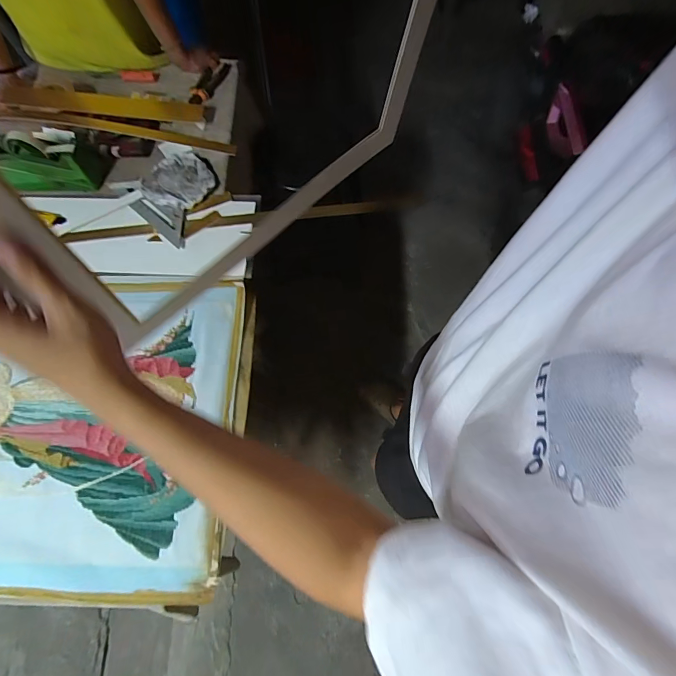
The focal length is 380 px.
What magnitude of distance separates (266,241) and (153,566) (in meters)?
0.56

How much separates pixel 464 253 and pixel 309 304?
2.265 feet

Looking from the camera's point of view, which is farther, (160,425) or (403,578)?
(160,425)

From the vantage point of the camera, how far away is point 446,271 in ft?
5.32

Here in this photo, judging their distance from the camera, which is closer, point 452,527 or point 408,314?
point 452,527

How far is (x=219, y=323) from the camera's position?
0.75 meters

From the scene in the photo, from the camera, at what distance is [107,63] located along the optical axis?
952 mm

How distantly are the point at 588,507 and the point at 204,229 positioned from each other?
805mm

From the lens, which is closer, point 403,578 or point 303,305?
point 403,578

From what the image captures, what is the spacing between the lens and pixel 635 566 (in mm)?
151

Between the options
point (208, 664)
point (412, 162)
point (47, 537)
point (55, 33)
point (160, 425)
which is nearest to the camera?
point (160, 425)

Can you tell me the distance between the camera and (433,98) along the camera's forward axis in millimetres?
1720

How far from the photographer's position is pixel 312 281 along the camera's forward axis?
1.54m

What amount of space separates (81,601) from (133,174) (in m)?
0.86

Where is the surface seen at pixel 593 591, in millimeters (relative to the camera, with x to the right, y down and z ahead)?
(106, 105, 157)

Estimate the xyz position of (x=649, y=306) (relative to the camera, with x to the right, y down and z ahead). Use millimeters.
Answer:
(160, -16, 194)

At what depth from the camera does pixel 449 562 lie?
209mm

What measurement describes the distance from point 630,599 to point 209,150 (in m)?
1.01

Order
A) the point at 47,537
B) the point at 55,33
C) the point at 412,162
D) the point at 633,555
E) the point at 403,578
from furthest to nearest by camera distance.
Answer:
1. the point at 412,162
2. the point at 55,33
3. the point at 47,537
4. the point at 403,578
5. the point at 633,555

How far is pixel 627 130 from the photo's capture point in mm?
281

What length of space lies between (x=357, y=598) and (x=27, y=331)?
0.29 meters

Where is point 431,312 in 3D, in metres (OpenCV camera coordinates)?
(0.392, -0.107, 1.584)

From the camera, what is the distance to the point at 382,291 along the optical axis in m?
1.59
